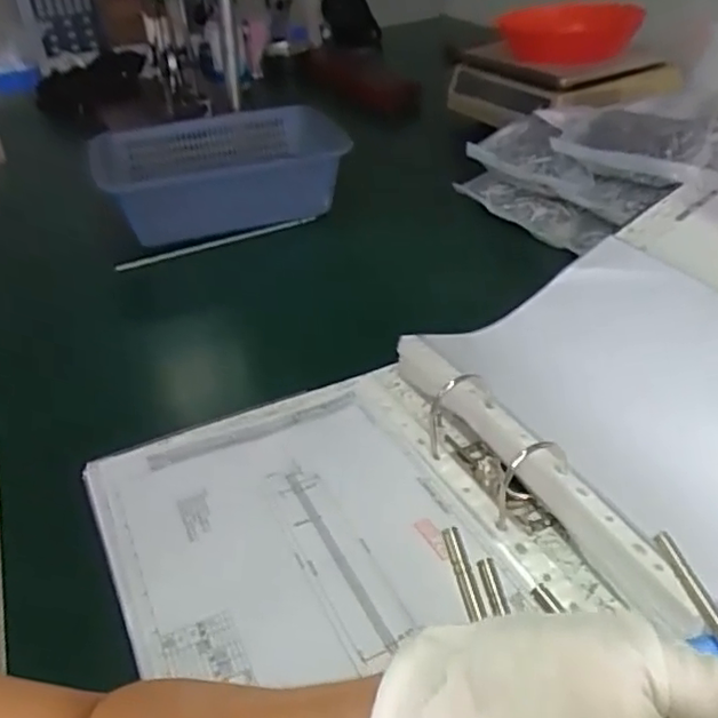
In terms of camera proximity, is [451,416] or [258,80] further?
[258,80]

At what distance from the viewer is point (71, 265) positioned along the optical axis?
31.53 inches

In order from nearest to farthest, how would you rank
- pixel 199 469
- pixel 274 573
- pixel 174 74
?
pixel 274 573 → pixel 199 469 → pixel 174 74

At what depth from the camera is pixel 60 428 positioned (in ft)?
2.761

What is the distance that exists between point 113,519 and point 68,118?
0.960 m

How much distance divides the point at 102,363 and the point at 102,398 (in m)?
0.044

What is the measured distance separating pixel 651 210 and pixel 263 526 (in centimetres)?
45.6

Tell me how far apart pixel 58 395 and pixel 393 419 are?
1.604 ft

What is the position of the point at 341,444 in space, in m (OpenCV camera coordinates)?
(-0.013, 0.063, 0.517)

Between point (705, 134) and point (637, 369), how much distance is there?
10.40 inches

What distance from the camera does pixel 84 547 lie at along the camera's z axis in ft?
2.766

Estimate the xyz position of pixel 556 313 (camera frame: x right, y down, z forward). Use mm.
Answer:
(168, -38, 598)

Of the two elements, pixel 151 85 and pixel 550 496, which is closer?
pixel 550 496

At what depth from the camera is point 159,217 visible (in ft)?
2.554

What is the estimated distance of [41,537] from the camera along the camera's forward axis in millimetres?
836

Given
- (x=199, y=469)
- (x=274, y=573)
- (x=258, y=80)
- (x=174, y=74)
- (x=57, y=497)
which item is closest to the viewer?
(x=274, y=573)

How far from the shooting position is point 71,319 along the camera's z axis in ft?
2.680

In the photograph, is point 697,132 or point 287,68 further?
point 287,68

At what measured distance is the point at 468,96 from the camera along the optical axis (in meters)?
1.017

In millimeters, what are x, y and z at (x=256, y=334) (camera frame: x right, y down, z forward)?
(-123, -30, 845)

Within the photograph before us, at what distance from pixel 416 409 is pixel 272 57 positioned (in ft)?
3.189

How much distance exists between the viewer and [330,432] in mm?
528

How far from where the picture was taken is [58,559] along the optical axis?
0.835 meters
